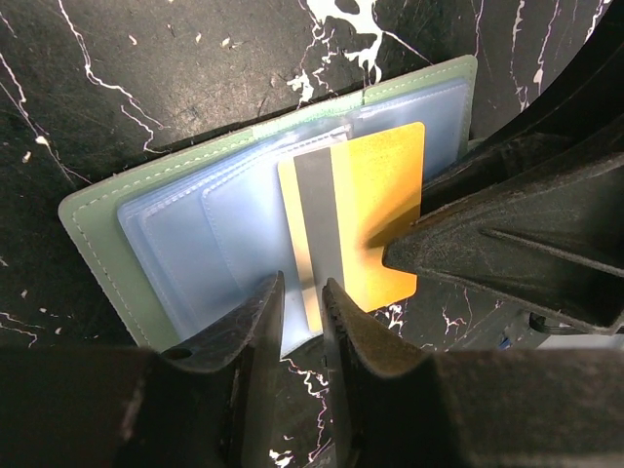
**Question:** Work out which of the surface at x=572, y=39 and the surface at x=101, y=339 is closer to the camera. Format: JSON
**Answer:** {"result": "surface at x=101, y=339"}

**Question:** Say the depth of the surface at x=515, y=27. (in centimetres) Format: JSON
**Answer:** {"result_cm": 16.6}

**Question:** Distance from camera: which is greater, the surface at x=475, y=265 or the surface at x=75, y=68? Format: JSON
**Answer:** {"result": "surface at x=475, y=265"}

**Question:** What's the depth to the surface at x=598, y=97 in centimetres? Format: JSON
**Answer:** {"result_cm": 13.1}

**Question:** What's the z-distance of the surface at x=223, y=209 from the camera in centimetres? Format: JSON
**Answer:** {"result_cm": 12.0}

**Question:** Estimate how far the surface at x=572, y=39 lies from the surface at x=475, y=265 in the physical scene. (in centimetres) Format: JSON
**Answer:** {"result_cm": 14.5}

